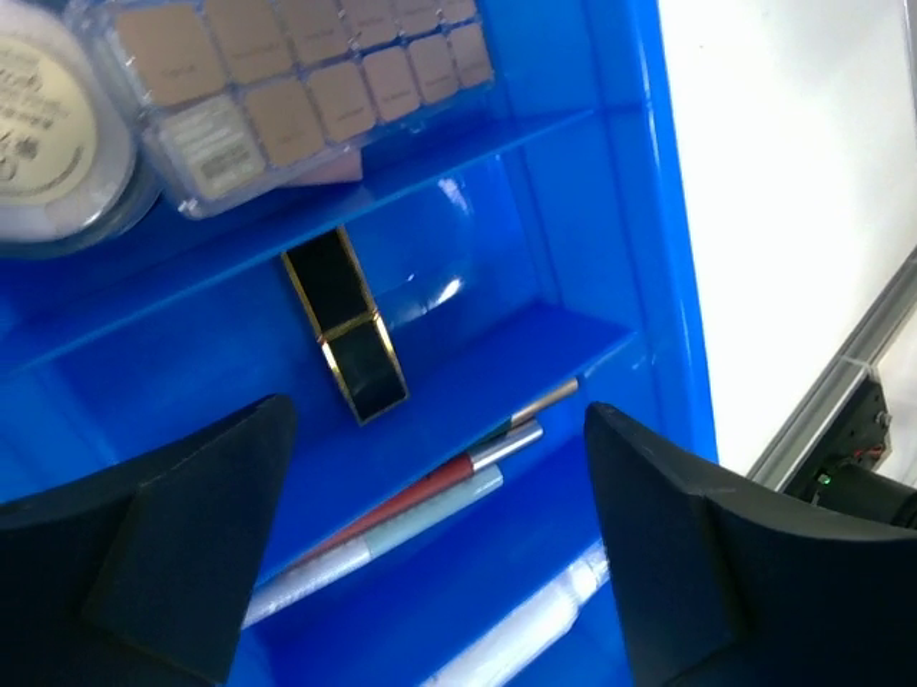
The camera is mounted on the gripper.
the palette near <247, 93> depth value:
5.4 inches
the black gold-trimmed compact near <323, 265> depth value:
7.2 inches
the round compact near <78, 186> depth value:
5.2 inches
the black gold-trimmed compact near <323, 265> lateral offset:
1.5 inches left
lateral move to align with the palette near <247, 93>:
1.8 inches left
